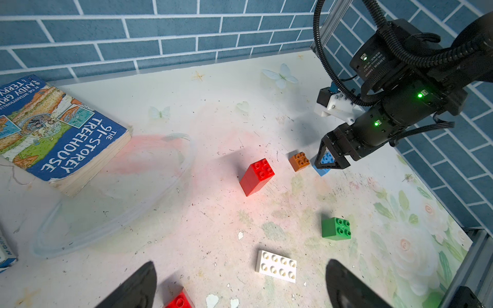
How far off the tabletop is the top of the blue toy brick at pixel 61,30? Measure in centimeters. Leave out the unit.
7.8

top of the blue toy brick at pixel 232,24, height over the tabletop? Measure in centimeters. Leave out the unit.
7.8

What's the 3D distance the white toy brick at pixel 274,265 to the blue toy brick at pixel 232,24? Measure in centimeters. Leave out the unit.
52.3

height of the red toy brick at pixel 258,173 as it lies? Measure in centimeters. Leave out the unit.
8.1

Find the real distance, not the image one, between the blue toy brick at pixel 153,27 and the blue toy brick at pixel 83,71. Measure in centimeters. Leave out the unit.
17.2

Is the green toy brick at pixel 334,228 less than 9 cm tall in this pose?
yes

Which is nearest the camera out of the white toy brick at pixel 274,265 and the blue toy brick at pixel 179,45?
white toy brick

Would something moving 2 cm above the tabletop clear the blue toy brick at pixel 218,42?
no

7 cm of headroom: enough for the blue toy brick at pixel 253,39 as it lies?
yes

